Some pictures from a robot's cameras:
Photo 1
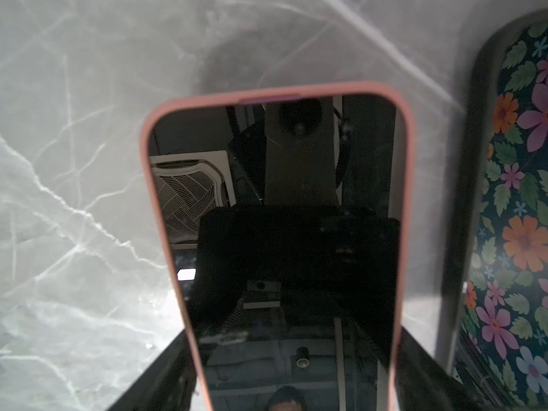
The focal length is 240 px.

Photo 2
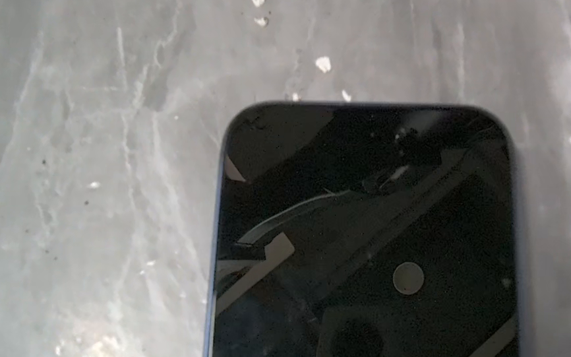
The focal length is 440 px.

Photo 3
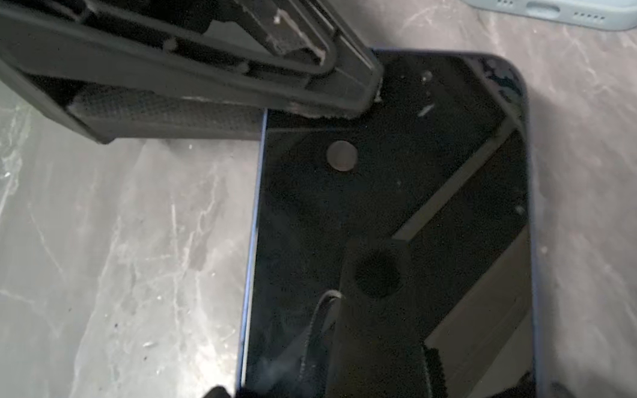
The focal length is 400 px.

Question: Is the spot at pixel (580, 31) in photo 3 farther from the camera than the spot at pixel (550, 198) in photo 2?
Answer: Yes.

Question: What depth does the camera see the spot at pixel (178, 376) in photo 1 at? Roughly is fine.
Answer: 8 centimeters.

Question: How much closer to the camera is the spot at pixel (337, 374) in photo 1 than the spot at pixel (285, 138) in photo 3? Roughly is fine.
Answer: 3 centimeters.

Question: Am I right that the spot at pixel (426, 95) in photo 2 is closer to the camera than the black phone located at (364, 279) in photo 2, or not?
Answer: No.

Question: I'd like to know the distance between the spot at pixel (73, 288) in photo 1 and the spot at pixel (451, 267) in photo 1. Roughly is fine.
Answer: 16 centimeters.

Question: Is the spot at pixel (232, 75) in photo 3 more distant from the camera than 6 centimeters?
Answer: Yes.

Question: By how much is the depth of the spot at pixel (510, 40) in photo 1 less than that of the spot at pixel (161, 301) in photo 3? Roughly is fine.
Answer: 8 centimeters.

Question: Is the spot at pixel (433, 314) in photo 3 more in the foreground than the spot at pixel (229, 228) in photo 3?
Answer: Yes.

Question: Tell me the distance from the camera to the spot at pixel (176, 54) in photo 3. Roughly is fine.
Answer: 10 centimeters.

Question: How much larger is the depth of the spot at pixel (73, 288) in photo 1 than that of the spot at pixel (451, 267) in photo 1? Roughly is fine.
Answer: 2 centimeters.

